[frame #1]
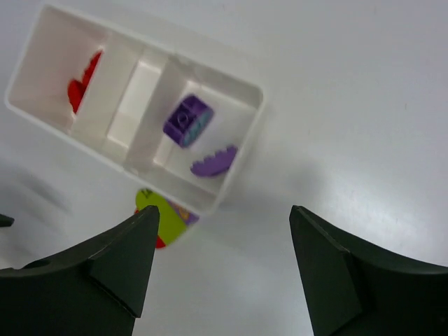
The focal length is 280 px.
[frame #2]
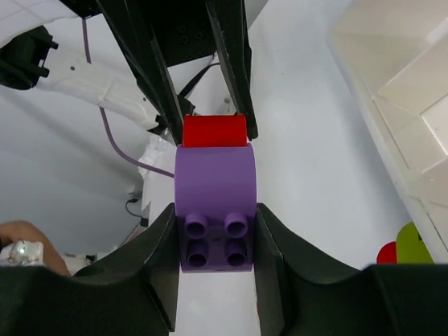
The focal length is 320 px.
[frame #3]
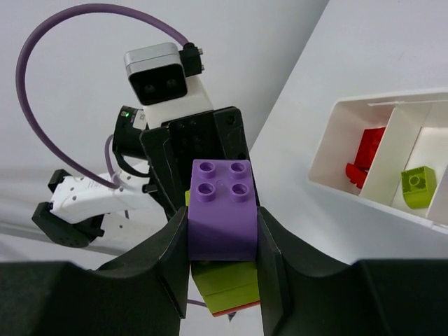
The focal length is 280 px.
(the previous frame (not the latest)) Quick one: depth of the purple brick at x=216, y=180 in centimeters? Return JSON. {"answer_cm": 12.1}
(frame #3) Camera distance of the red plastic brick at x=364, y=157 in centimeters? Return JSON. {"answer_cm": 42.4}
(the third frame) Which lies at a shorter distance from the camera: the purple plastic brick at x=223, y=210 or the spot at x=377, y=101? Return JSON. {"answer": "purple plastic brick at x=223, y=210"}
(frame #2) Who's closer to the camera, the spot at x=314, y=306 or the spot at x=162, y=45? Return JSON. {"answer": "spot at x=314, y=306"}
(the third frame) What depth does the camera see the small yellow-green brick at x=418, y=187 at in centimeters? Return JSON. {"answer_cm": 34.1}
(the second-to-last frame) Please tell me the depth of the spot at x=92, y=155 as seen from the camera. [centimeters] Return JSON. {"answer_cm": 129.3}
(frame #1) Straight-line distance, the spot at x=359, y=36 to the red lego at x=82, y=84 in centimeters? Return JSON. {"answer_cm": 37.4}
